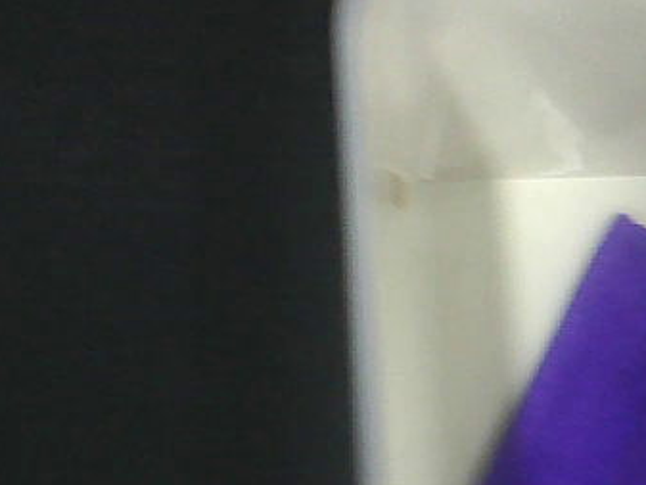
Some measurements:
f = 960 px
**Question:** How far is point x=441, y=449 from where the picture was taken? Answer in a sentence.
**Answer:** Point x=441, y=449 lies at roughly 42.7 centimetres from the camera.

**Question:** Find the distance between point x=175, y=4 and the camera. Answer in a sentence.
**Answer:** Point x=175, y=4 appears at a camera distance of 47.8 centimetres.

**Question:** the depth at point x=280, y=284? Answer in a sentence.
**Answer:** The distance from the camera to point x=280, y=284 is 44.5 centimetres.

**Question:** How far is point x=280, y=204 from me, looking through this camera? Answer in a sentence.
**Answer:** Point x=280, y=204 sits 45.4 centimetres from the camera.

**Question:** What's the depth to point x=426, y=386? Answer in a sentence.
**Answer:** The distance from the camera to point x=426, y=386 comes out to 43.3 centimetres.

**Question:** From the camera, how far is point x=453, y=221? Answer in a sentence.
**Answer:** The z-distance from the camera to point x=453, y=221 is 44.8 centimetres.

